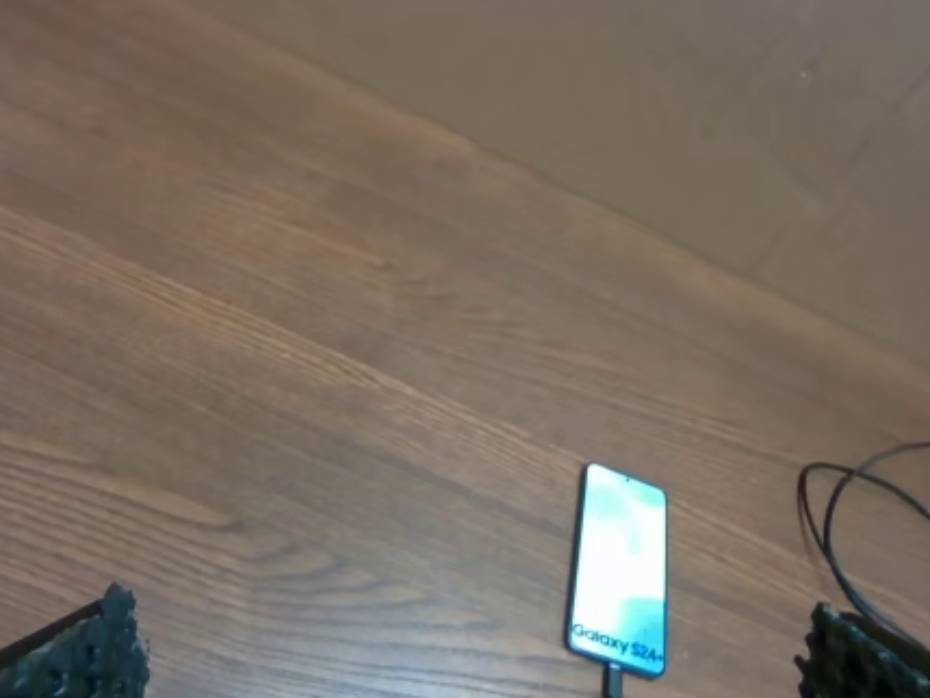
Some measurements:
Query: lateral offset of the phone from the end effector's fingertips. I need it in mm. Roughly is fine. Spell it out.
Result: Right: ninety-six millimetres
Query: What forward distance along the approach axis separates the fingertips from the phone in mm? Roughly is fine. Spell it out.
Result: Three hundred six millimetres
